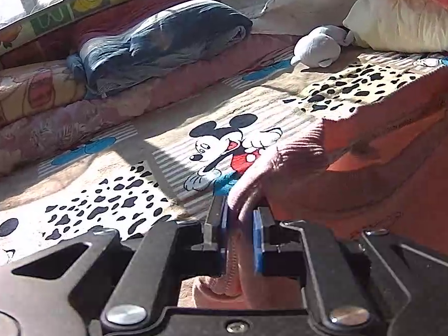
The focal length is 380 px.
Q1. To grasp the small plush toy at (319, 47), what opening width is needed?
A1. 10.2 centimetres

Q2. Find the depth of the small plush toy at (319, 47).
A2. 100.1 centimetres

